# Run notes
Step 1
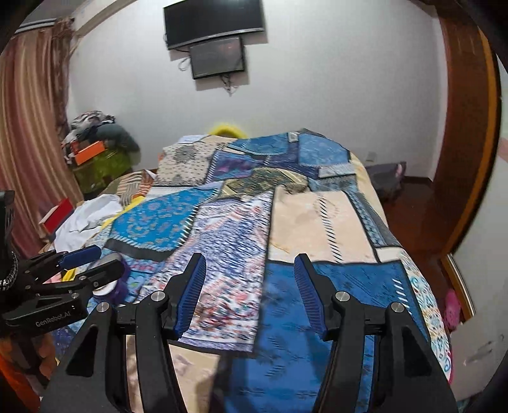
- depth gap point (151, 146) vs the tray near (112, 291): 138 cm
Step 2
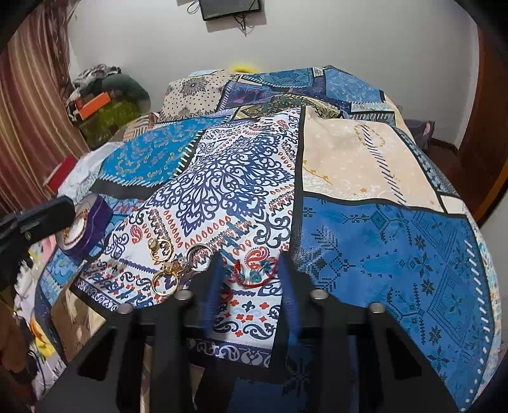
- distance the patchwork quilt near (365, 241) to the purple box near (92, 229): 28 cm
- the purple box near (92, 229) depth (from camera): 18 cm
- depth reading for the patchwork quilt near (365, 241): 12 cm
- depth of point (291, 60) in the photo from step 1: 109 cm
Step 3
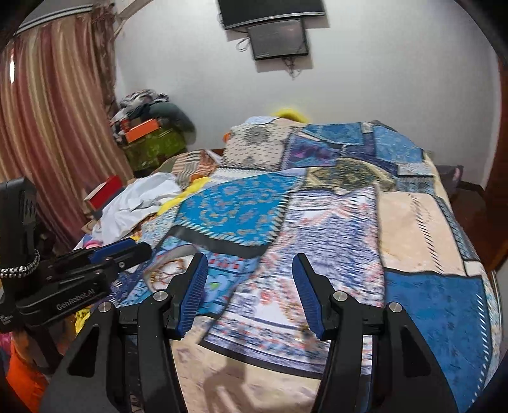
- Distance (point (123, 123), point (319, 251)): 182 cm
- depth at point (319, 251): 22 cm
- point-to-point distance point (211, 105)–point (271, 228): 155 cm
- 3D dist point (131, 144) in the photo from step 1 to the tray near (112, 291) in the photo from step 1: 171 cm
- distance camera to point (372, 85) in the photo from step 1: 108 cm
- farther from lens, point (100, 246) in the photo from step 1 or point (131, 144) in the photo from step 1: point (131, 144) in the photo from step 1
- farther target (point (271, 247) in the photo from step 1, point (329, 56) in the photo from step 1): point (329, 56) in the photo from step 1
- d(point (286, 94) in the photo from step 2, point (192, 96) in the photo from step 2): 31 cm
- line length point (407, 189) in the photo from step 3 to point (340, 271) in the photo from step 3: 43 cm
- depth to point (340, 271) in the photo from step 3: 20 cm
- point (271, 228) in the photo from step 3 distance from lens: 33 cm
